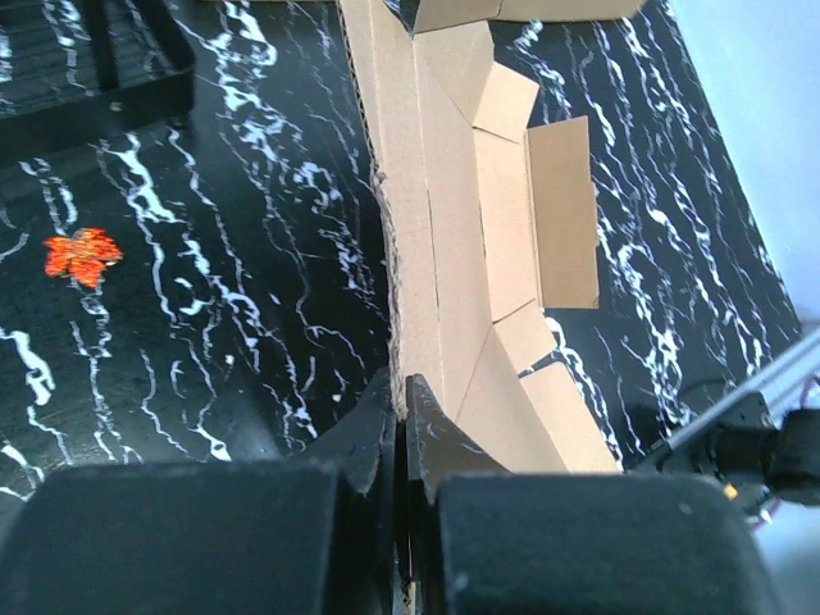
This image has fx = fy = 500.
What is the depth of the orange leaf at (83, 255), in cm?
36.0
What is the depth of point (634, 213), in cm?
58.6
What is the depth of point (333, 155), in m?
0.445
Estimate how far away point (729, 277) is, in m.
0.638
